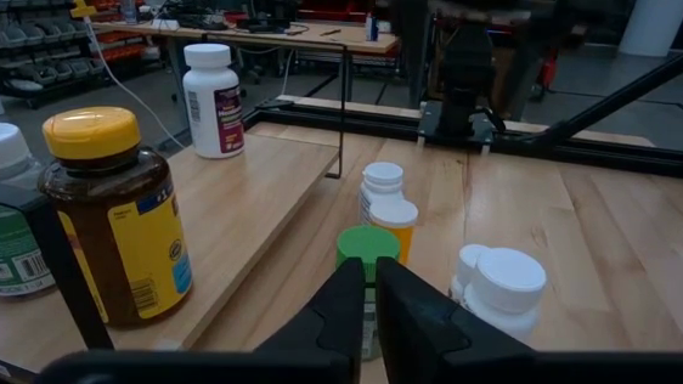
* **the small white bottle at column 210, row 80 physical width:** 2.5 inches
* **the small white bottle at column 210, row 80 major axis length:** 5.2 inches
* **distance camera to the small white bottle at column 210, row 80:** 17.5 inches
